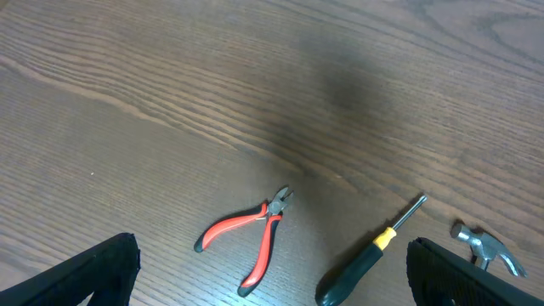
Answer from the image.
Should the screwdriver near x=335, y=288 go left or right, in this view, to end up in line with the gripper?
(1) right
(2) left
2
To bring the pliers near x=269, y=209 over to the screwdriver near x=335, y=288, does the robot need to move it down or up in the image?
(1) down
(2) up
1
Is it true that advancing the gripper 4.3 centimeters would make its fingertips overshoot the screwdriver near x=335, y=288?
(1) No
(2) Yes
1
